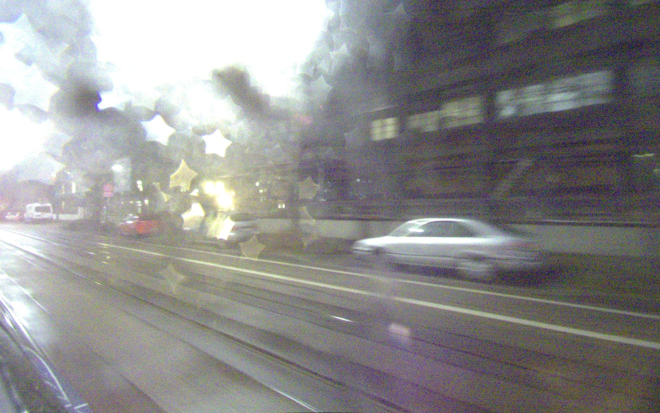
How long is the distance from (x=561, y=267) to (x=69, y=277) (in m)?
11.6

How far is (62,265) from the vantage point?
967cm

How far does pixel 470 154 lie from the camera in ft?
69.2

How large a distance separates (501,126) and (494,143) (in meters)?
1.27

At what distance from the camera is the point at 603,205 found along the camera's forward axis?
16.8 metres

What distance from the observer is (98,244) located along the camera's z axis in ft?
53.8

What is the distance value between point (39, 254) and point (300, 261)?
972 cm

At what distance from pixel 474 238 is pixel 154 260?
9.43 meters

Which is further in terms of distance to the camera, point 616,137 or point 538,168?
point 538,168

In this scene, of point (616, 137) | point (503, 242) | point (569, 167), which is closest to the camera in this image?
point (503, 242)

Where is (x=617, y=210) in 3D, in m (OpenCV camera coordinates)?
(14.04, 0.23, 16.46)

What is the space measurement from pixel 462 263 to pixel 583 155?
13243 millimetres

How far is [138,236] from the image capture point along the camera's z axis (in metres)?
20.2

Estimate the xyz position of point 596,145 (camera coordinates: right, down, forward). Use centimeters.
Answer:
(1358, -292, 1715)

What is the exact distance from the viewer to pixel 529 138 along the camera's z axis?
1899 centimetres

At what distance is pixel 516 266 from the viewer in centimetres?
706

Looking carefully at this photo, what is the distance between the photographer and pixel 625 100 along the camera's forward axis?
22.5ft

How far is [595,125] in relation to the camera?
672 inches

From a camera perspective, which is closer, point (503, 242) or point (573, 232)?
point (503, 242)

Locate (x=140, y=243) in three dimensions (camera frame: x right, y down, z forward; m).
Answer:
(-9.31, 1.87, 17.33)

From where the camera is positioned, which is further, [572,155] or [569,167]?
[569,167]

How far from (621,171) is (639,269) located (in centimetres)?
1312

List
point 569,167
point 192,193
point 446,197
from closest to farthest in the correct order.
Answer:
point 569,167 → point 446,197 → point 192,193
